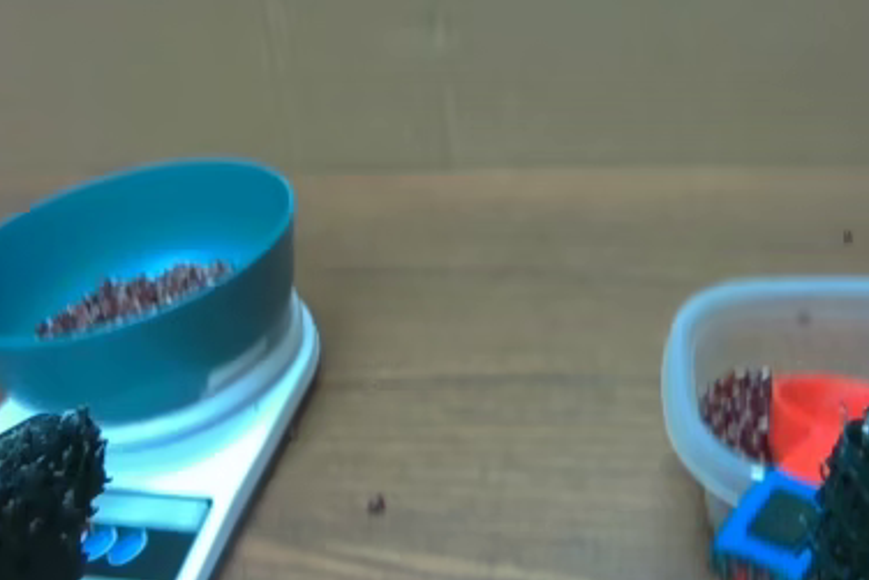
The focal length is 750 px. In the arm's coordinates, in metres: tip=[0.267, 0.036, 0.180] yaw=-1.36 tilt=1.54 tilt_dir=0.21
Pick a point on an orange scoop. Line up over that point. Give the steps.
Orange scoop: pixel (821, 403)
Where the gripper would land: below the picture
Gap right in the picture ≈ 0.123 m
Gap up in the picture ≈ 0.155 m
Picture right, in the arm's axes = (cos(yaw), sin(yaw)) = (cos(-1.36), sin(-1.36)) = (0.209, -0.978)
Picture up, in the arm's axes = (-sin(yaw), cos(yaw)) = (0.978, 0.209)
Move = gap right × picture right + gap up × picture up = 0.123 × (0.209, -0.978) + 0.155 × (0.978, 0.209) = (0.177, -0.088) m
New position = tip + move = (0.267, 0.036) + (0.177, -0.088) = (0.444, -0.052) m
Length of the move = √(0.177² + (-0.088)²) = 0.198 m
Already lined up (within 0.02 m)? 0.198 ≥ 0.02, so no
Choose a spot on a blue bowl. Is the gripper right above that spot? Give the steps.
Blue bowl: pixel (204, 209)
Where the gripper would land: below the picture
Gap right in the picture ≈ -0.169 m
Gap up in the picture ≈ 0.316 m
Picture right, in the arm's axes = (cos(yaw), sin(yaw)) = (cos(-1.36), sin(-1.36)) = (0.209, -0.978)
Picture up, in the arm's axes = (-sin(yaw), cos(yaw)) = (0.978, 0.209)
Move = gap right × picture right + gap up × picture up = -0.169 × (0.209, -0.978) + 0.316 × (0.978, 0.209) = (0.274, 0.231) m
New position = tip + move = (0.267, 0.036) + (0.274, 0.231) = (0.541, 0.267) m
Length of the move = √(0.274² + 0.231²) = 0.358 m
Lined up (within 0.02 m)? 0.358 ≥ 0.02, so no
